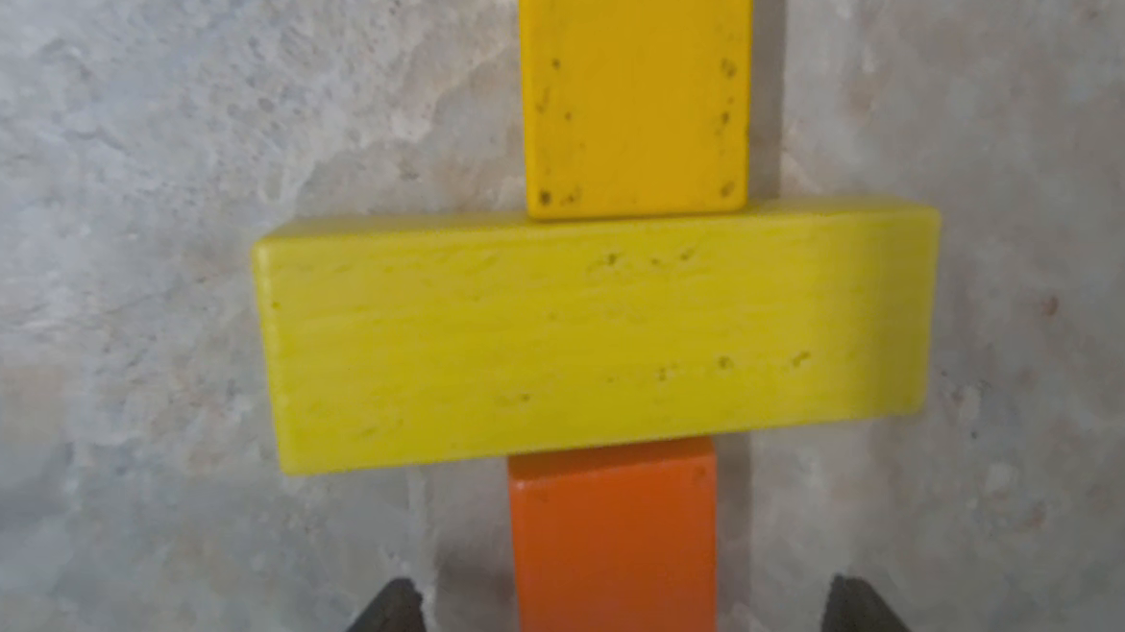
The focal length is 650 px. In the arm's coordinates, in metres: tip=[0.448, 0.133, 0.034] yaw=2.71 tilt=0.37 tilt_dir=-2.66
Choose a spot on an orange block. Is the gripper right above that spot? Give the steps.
Orange block: at (615, 585)
Spot straight below the gripper: (625, 607)
Offset right in the image ≈ -0.002 m
Offset up in the image ≈ 0.005 m
Image right, in the arm's axes = (cos(yaw), sin(yaw)) = (cos(2.71), sin(2.71)) = (-0.908, 0.418)
Image up, in the arm's axes = (-sin(yaw), cos(yaw)) = (-0.418, -0.908)
Move = offset right * image right + offset up * image up = -0.002 * (-0.908, 0.418) + 0.005 * (-0.418, -0.908) = (0.000, -0.005) m
New position = tip + move = (0.448, 0.133) + (0.000, -0.005) = (0.448, 0.128) m
Length of the move = sqrt(0.000^2 + (-0.005)^2) = 0.005 m
Lined up (within 0.02 m)? 0.005 < 0.02, so yes
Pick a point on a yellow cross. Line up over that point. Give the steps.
Yellow cross: at (595, 325)
Spot straight below the gripper: (625, 607)
Offset right in the image ≈ -0.005 m
Offset up in the image ≈ 0.040 m
Image right, in the arm's axes = (cos(yaw), sin(yaw)) = (cos(2.71), sin(2.71)) = (-0.908, 0.418)
Image up, in the arm's axes = (-sin(yaw), cos(yaw)) = (-0.418, -0.908)
Move = offset right * image right + offset up * image up = -0.005 * (-0.908, 0.418) + 0.040 * (-0.418, -0.908) = (-0.012, -0.038) m
New position = tip + move = (0.448, 0.133) + (-0.012, -0.038) = (0.436, 0.095) m
Length of the move = sqrt((-0.012)^2 + (-0.038)^2) = 0.040 m
Lined up already (within 0.02 m)? 0.040 >= 0.02, so no
